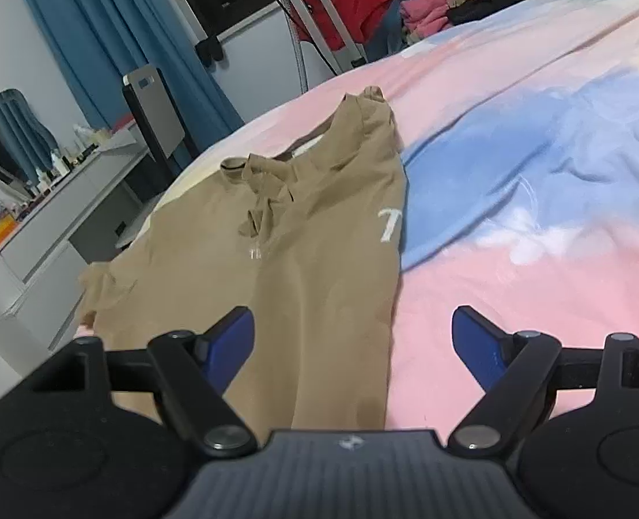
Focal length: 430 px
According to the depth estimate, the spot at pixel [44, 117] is 162 centimeters from the camera.
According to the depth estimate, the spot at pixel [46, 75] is 166 centimeters from the camera.
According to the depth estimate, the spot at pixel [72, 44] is 168 centimeters from the camera.
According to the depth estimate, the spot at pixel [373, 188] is 40 centimeters from the camera.
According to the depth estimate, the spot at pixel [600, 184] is 26 centimeters from the camera.
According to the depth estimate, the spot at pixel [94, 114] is 190 centimeters from the camera.
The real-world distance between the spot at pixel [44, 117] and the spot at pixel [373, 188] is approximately 190 centimeters.
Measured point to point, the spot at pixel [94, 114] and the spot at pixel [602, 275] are 227 centimeters apart.
